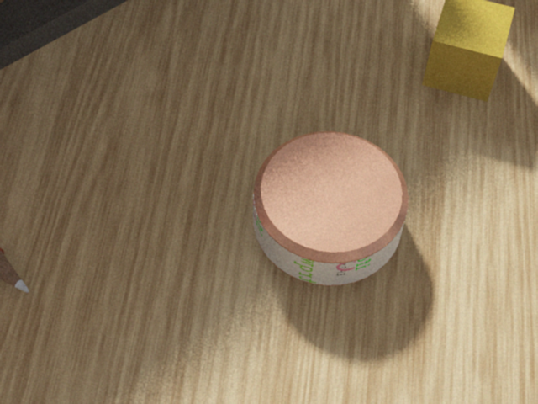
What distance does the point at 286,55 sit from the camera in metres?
0.628

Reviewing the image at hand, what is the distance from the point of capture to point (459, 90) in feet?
2.005

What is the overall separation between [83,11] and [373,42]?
188 mm

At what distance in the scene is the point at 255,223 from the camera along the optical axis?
0.541m

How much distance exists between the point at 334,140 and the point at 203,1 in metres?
0.163

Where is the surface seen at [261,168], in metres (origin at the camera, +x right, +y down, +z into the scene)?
(-0.004, -0.018, 0.543)

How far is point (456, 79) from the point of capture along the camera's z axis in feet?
1.981

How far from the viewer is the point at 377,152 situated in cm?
54.7

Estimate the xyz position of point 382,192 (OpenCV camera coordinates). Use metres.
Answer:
(0.062, -0.005, 0.533)

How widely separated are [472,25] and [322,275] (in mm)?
184

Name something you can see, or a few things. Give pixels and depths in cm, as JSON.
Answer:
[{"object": "can", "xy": [329, 208], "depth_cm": 52.7}]

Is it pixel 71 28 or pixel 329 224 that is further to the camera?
pixel 71 28

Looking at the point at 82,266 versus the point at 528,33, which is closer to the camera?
the point at 82,266

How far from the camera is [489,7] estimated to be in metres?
0.597

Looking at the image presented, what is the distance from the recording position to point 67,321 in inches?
20.74

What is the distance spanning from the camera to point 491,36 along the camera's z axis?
58.5cm

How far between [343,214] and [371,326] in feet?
0.205

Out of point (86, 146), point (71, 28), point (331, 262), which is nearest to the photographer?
point (331, 262)
